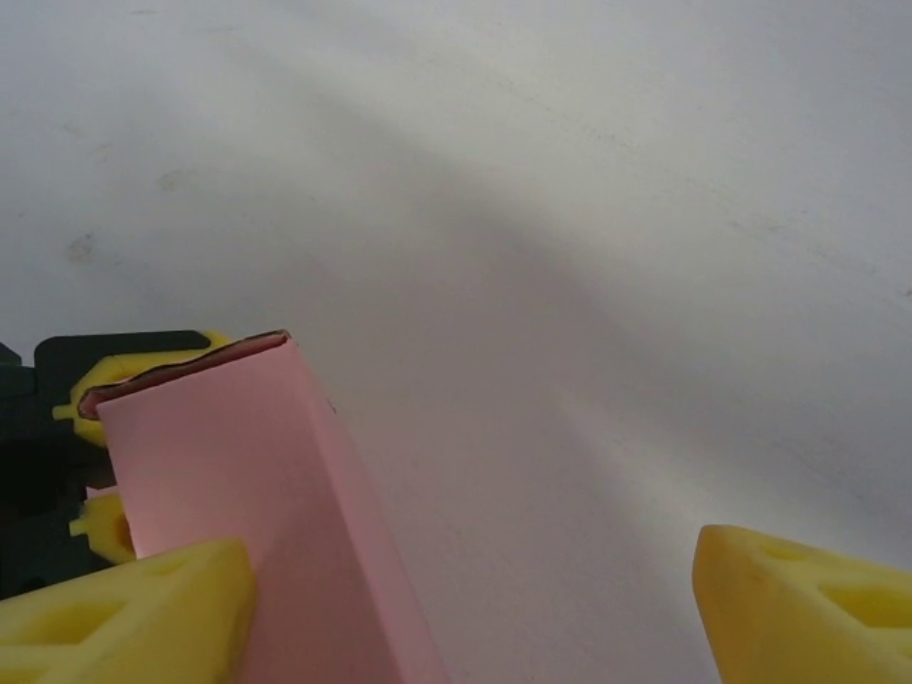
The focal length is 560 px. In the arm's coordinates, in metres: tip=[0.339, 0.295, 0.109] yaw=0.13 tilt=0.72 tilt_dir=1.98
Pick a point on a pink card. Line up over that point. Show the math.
Pink card: at (230, 445)
Spot straight below the gripper: (531, 515)
Error right in the image ≈ -0.044 m
Error up in the image ≈ 0.019 m
Image right, in the arm's axes = (cos(yaw), sin(yaw)) = (cos(0.13), sin(0.13)) = (0.992, 0.130)
Image up, in the arm's axes = (-sin(yaw), cos(yaw)) = (-0.130, 0.992)
Move = error right * image right + error up * image up = -0.044 * (0.992, 0.130) + 0.019 * (-0.130, 0.992) = (-0.046, 0.013) m
Goal = tip + move = (0.339, 0.295) + (-0.046, 0.013) = (0.293, 0.308) m
Length of the move = sqrt((-0.046)^2 + 0.013^2) = 0.048 m
Lined up before moving (within 0.02 m)? 0.048 >= 0.02, so no
